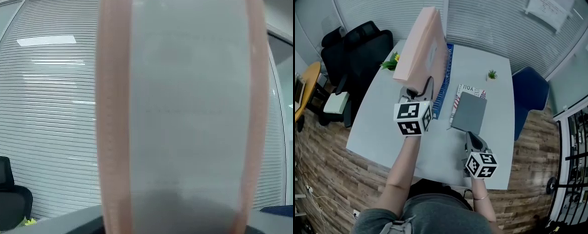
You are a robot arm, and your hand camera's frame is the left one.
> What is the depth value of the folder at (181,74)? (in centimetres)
About 4.5 centimetres
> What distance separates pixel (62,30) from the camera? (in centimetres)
About 91.4 centimetres
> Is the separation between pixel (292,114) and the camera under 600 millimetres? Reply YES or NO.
NO
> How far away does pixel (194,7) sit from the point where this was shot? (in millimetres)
About 42 millimetres
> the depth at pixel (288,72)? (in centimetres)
About 124.7 centimetres
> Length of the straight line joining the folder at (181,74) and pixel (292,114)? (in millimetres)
About 1916 millimetres
